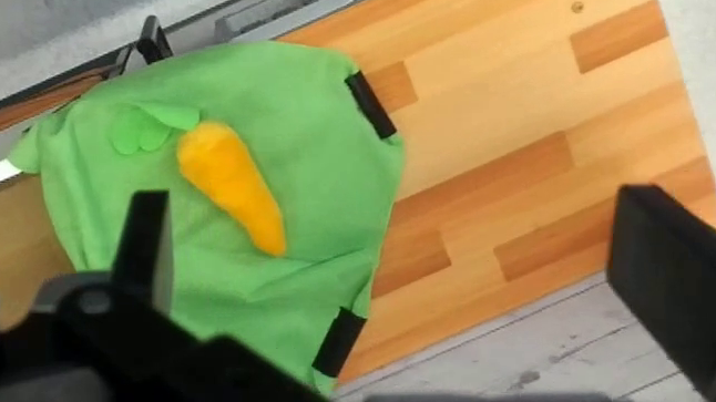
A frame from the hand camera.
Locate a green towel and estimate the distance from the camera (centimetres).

(314,110), 53.8 cm

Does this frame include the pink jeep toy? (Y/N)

N

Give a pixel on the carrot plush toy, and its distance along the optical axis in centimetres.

(231,186), 51.5 cm

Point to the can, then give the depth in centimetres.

not in view

